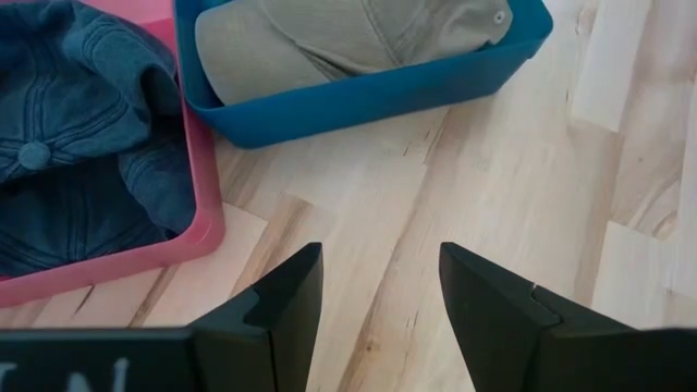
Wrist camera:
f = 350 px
To bring the tool in line with the blue hat @ x=75, y=120, nudge it left.
The approach depth from the fingertips to the blue hat @ x=75, y=120 is about 13.4cm.
In the end effector frame, the vertical misalignment between the approach axis and the blue hat @ x=75, y=120 is 2.6cm up.
